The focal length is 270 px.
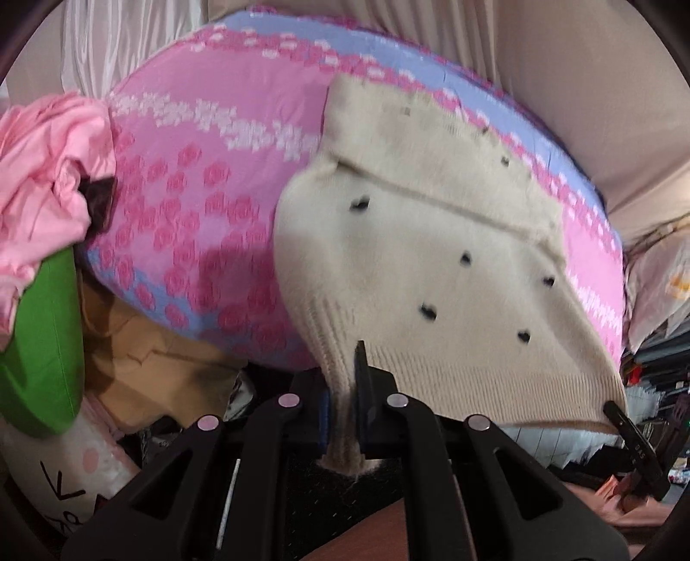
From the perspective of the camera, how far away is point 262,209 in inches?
11.12

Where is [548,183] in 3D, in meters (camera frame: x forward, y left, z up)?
(0.456, -0.483, 0.232)

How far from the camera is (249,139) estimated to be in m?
0.302

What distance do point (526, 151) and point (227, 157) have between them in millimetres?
618

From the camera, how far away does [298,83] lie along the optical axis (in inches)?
13.63

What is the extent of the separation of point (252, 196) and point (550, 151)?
74.9 centimetres

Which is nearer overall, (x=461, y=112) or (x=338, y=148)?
(x=338, y=148)

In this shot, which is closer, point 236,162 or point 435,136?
point 236,162

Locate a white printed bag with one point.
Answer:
(73, 483)

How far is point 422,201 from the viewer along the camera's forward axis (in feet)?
0.930

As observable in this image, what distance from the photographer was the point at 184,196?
26.6cm

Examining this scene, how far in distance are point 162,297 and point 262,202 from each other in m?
0.156

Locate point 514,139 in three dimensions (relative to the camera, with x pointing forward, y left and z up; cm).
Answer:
(45.7, -39.6, 33.0)

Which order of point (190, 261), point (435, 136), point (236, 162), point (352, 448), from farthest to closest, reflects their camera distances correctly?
1. point (435, 136)
2. point (236, 162)
3. point (190, 261)
4. point (352, 448)

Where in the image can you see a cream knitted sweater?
(431, 259)

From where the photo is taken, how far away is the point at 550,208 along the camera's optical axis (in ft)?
1.332

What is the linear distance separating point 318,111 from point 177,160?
214mm

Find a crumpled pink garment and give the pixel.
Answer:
(47,172)

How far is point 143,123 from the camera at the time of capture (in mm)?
273

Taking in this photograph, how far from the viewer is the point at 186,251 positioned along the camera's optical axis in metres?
0.253
